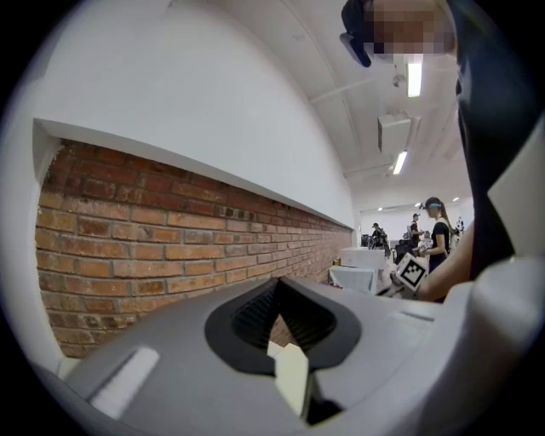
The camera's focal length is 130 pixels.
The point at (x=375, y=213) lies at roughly 3783 millimeters from the camera.
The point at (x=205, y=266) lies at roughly 457 millimeters from the camera.
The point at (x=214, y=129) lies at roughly 374 millimeters from the camera.
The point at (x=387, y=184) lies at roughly 3342 millimeters from the camera.
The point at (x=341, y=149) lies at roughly 2502 millimeters from the camera.
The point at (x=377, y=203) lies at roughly 3578 millimeters from the camera.
